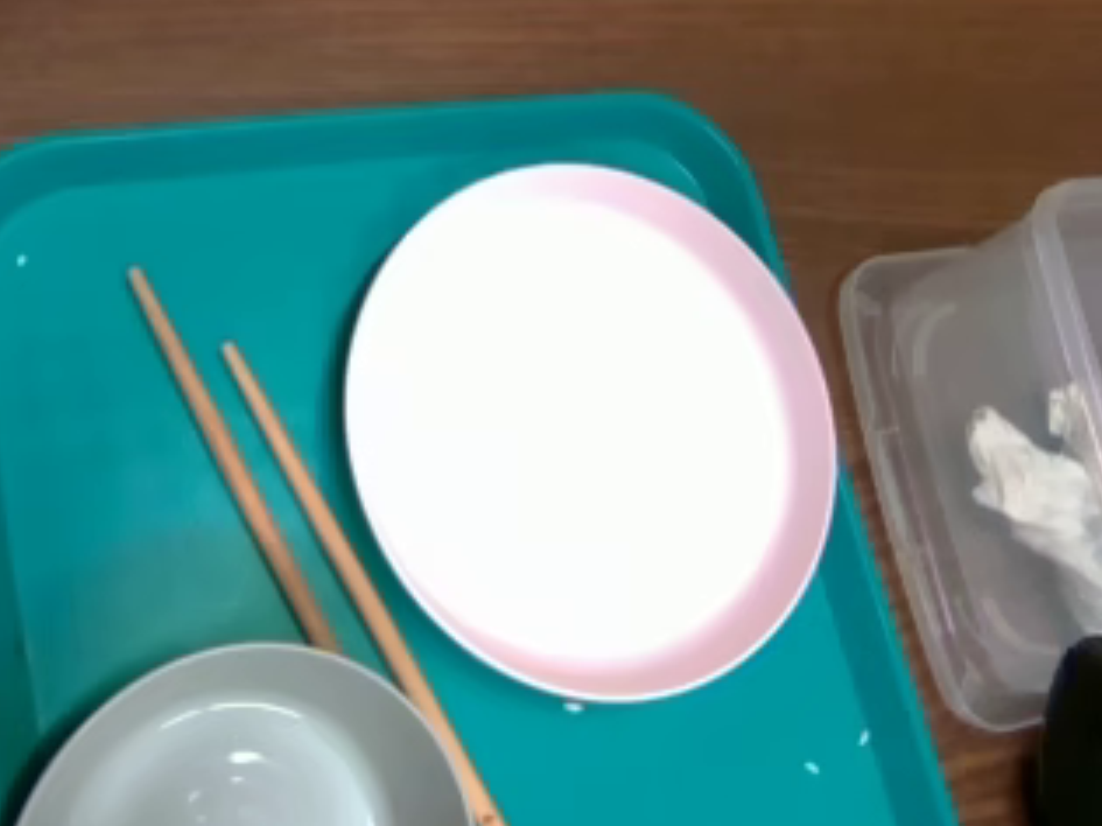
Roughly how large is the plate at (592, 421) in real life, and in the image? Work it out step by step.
Physical size ≈ 18.5 cm
Edges: (591, 166), (591, 698)
Size in the image = 698 - 166 = 532 px
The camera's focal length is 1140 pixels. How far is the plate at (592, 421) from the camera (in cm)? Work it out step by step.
Distance = focal length · physical size / size in the image = 1140 · 18.5 / 532 = 39.6 cm
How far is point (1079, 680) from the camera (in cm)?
9.2
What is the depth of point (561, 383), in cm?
40.8
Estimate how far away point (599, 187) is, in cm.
42.4
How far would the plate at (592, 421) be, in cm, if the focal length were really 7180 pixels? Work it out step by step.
Distance = focal length · physical size / size in the image = 7180 · 18.5 / 532 = 249.7 cm
